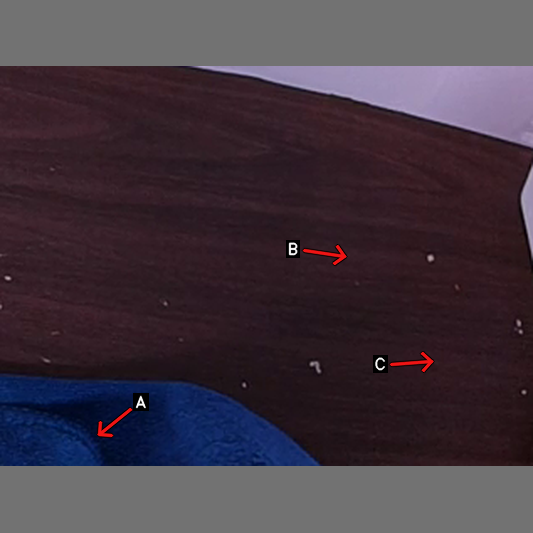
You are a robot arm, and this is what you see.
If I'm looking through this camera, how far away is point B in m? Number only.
0.27
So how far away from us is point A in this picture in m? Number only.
0.20
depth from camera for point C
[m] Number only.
0.25
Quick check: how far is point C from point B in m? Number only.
0.06
